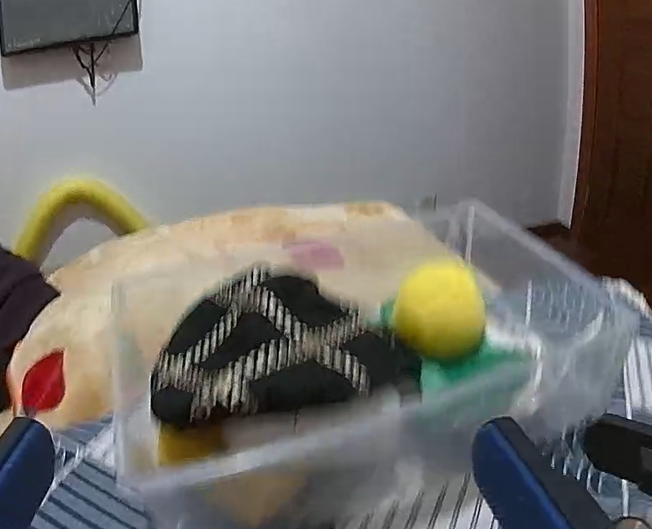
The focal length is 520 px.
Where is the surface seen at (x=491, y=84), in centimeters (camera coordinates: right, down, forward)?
(67.6, -71.6, 190.3)

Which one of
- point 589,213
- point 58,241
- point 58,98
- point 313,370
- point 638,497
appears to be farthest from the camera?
point 589,213

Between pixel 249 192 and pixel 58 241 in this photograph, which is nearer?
pixel 58 241

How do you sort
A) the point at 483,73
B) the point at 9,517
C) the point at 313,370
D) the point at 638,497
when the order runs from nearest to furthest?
the point at 9,517
the point at 313,370
the point at 638,497
the point at 483,73

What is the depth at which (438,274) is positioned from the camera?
9.80 inches

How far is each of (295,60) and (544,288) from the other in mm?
1420

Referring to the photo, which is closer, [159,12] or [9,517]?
[9,517]

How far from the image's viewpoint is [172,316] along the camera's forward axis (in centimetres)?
30.7

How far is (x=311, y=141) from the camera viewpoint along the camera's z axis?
166.4 cm

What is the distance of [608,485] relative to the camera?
23.0 cm

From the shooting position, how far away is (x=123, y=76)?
1326mm

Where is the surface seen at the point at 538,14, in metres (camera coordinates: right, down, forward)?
(0.931, -1.058, 1.879)

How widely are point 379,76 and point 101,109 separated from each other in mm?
921

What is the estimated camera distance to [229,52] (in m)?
1.437

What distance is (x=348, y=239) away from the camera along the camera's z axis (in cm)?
33.7

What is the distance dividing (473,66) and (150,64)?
119.8 centimetres

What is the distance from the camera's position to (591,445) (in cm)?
13.3

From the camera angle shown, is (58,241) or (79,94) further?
(58,241)

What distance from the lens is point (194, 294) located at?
1.014ft

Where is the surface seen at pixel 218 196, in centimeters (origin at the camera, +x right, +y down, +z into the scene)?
(-33.9, -21.8, 159.7)

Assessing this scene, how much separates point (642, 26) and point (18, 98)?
2.249m

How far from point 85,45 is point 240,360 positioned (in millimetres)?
1386

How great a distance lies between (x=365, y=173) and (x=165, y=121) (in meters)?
0.722
